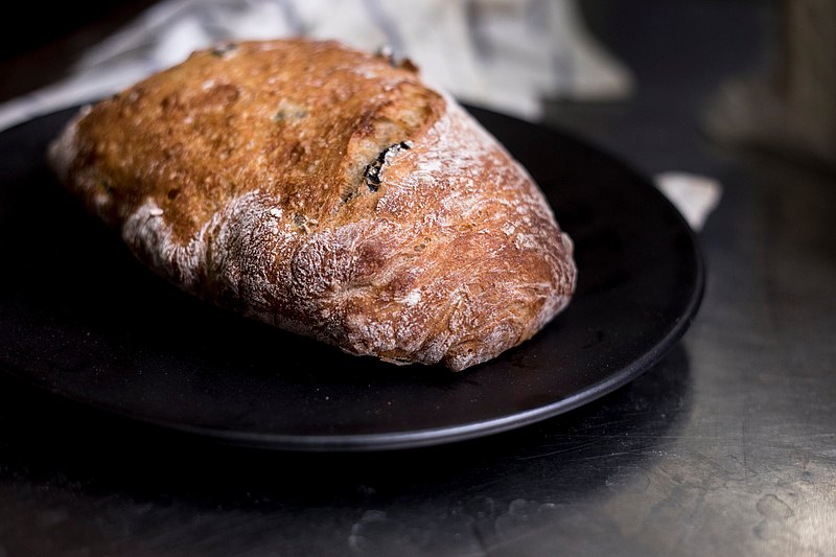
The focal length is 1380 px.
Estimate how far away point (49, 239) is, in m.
0.513
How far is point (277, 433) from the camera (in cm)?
40.5
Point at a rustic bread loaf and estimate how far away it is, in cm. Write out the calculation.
Location: (326, 203)
Edges: (75, 119), (573, 286)
Apparent size = √((573 - 75)² + (286 - 119)²) = 525 px
Physical size ≈ 17.5 cm
Depth = focal length · physical size / apparent size = 1380 · 17.5 / 525 = 46.0 cm
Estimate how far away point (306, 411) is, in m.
0.419
